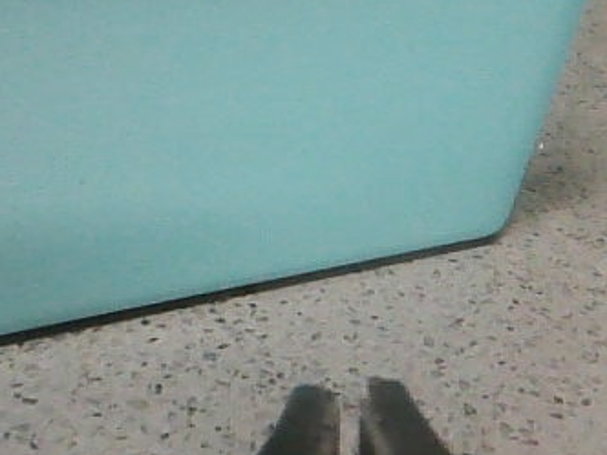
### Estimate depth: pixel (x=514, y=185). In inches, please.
9.0 inches.

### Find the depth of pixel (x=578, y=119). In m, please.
0.305 meters.

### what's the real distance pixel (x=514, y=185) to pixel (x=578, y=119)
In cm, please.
9.1 centimeters.

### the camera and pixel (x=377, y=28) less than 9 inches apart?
Yes.

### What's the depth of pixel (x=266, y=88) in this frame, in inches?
6.9 inches.

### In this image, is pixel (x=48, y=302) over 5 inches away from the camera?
Yes.

